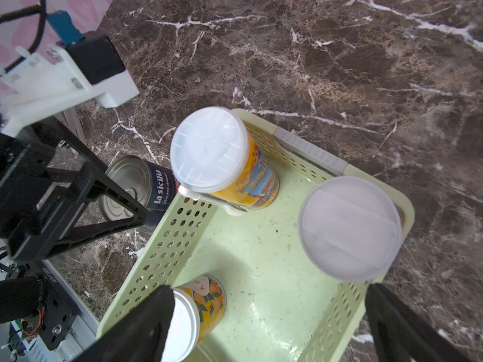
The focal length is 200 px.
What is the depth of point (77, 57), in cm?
14.3
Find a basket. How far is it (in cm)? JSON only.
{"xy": [294, 314], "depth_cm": 24.6}
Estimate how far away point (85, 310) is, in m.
0.34
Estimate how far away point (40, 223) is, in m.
0.13
